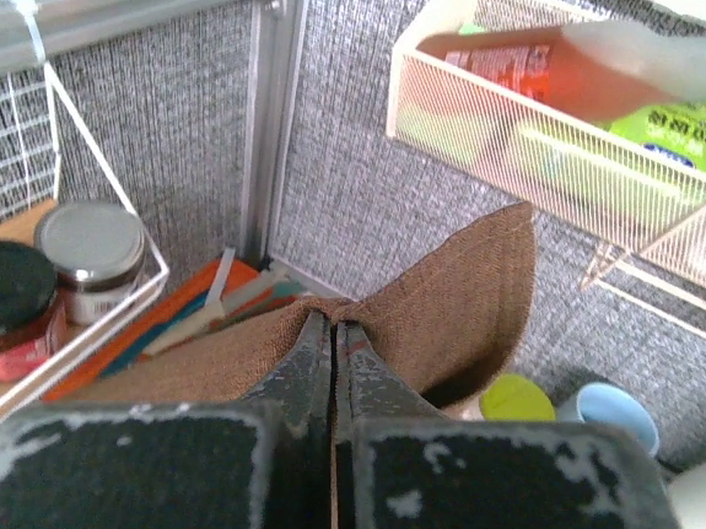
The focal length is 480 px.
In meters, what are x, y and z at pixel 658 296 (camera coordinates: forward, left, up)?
(0.517, -0.328, -0.034)

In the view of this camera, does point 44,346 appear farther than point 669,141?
No

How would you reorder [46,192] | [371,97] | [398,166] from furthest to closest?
[398,166]
[371,97]
[46,192]

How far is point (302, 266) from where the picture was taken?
0.744 m

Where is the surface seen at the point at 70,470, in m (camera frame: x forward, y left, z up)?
(0.032, 0.019, -0.014)

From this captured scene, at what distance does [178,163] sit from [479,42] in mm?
328

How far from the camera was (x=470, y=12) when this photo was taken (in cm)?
43.8

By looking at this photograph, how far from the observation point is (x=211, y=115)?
499 millimetres

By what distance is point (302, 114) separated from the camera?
0.591 meters

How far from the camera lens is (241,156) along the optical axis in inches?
23.28

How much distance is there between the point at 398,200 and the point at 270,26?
0.804 feet

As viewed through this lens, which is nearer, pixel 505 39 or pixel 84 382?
pixel 505 39

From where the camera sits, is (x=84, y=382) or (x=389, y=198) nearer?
(x=84, y=382)

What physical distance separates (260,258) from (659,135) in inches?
21.60

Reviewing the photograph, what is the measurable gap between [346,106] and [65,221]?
1.135ft

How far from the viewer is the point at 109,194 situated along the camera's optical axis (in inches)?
16.74

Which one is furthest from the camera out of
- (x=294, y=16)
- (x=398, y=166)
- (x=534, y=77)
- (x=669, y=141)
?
(x=398, y=166)

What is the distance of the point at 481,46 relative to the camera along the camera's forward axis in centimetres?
28.9

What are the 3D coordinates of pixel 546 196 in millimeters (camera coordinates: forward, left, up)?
(345, -138, 48)

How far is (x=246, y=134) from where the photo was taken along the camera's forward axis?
0.578m

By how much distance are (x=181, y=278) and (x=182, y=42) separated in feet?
0.990

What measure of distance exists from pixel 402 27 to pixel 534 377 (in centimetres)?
47.1

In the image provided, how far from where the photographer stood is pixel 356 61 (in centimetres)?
52.1
